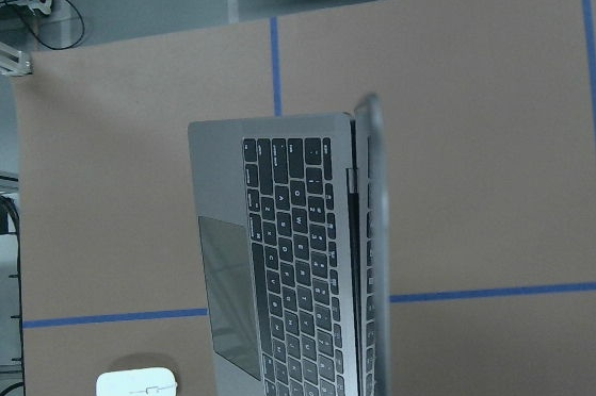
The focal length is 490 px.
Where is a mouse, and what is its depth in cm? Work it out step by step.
Pixel: (137, 391)
Edge pixels: (96, 395), (177, 388)
Apparent size = √((177 - 96)² + (395 - 388)²) = 81 px
Actual size ≈ 9.8 cm
Depth = focal length × actual size / apparent size = 490 × 9.8 / 81 = 59.3 cm
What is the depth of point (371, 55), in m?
0.575
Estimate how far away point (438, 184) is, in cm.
55.5
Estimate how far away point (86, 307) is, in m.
0.613
